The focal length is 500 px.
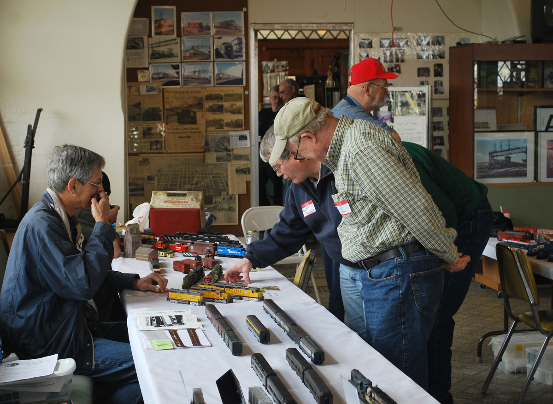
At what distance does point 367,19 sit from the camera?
6.79m

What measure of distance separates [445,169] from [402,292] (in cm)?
81

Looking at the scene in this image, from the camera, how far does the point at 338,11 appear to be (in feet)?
22.2

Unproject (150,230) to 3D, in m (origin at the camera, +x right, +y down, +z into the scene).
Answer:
(-0.95, 0.21, 3.76)

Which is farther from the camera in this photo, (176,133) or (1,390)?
(176,133)

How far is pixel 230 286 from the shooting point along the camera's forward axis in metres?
2.18

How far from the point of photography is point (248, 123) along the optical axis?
686 centimetres

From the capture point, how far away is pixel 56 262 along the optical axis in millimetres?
1997

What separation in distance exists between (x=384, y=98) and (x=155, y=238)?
1879 millimetres

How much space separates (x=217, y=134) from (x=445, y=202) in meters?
5.14

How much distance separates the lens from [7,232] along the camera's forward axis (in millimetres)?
4781

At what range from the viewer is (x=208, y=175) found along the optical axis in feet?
22.6

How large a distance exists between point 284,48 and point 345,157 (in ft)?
23.8

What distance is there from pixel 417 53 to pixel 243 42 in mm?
2381

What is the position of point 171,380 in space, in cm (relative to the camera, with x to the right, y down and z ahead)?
(-29, 49, 137)

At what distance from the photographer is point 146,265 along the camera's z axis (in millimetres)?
2895

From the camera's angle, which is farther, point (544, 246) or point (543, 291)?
point (543, 291)

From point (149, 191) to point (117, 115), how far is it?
206 cm

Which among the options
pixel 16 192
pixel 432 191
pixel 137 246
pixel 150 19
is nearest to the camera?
pixel 432 191

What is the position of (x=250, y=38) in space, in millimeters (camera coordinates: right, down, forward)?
(-355, -2188, 6684)

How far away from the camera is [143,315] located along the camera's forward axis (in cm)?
185

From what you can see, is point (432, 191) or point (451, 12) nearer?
point (432, 191)

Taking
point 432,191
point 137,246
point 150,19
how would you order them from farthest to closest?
point 150,19 > point 137,246 > point 432,191
